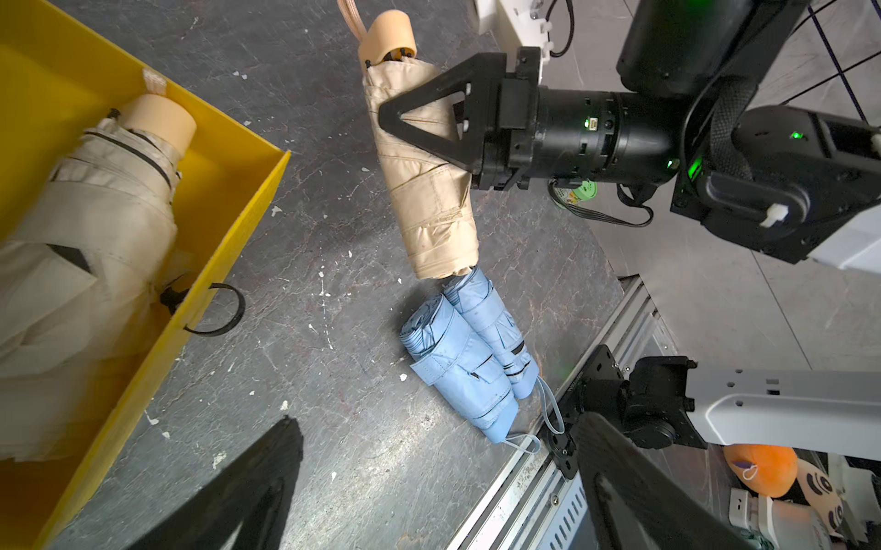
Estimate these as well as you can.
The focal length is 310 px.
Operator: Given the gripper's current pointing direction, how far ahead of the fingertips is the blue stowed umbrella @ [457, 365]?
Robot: about 0.175 metres
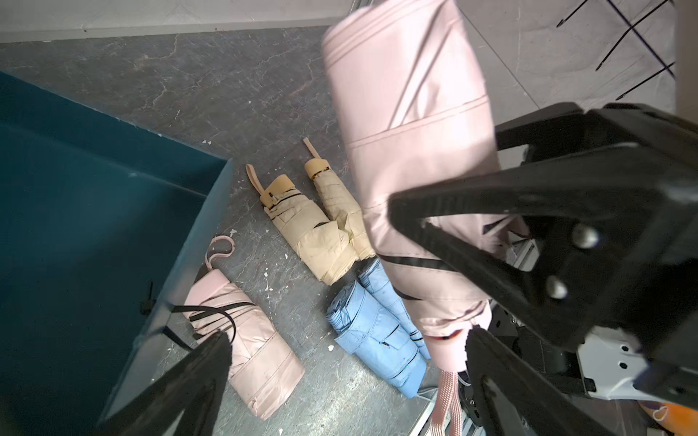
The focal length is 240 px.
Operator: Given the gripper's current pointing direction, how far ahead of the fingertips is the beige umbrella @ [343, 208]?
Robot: about 0.274 metres
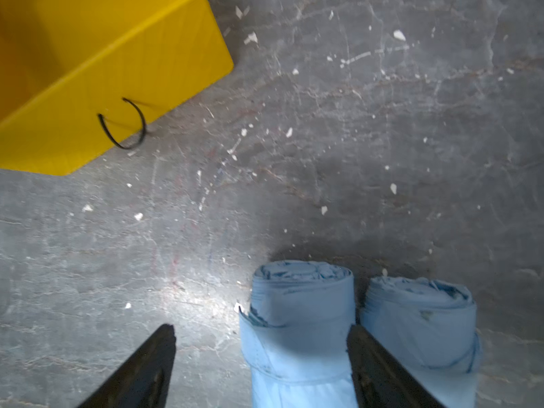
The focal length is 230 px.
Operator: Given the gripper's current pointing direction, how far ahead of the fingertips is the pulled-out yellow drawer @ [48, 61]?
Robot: about 0.188 metres
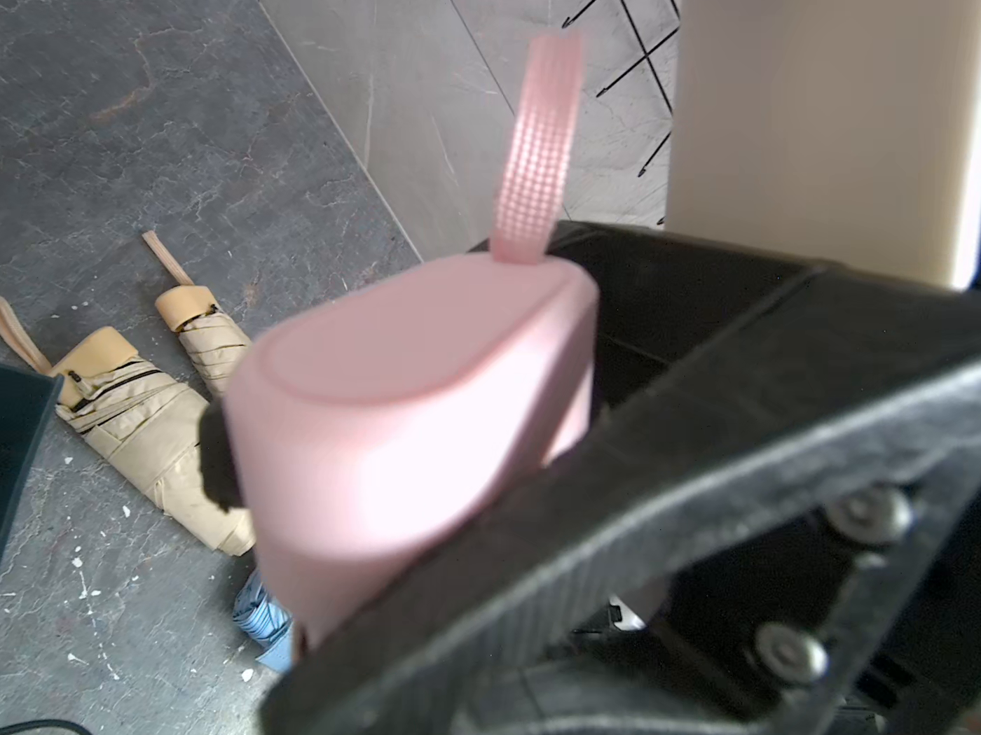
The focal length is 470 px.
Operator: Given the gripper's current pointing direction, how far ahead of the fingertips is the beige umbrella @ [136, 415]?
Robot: about 0.197 metres
